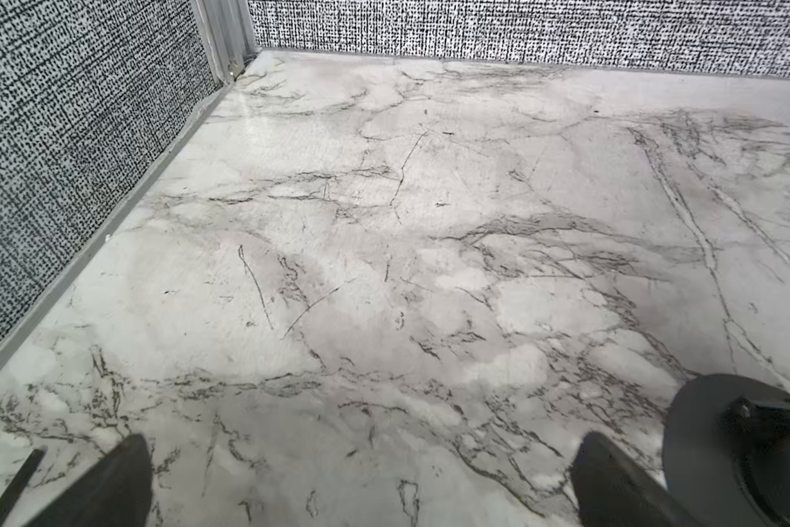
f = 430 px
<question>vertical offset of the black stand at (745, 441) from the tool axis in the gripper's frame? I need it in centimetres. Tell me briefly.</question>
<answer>Move the gripper 6.2 cm down.</answer>
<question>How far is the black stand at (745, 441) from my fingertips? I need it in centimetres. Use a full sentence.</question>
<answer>The gap between the jaw tips and the black stand at (745, 441) is about 17.2 cm.</answer>
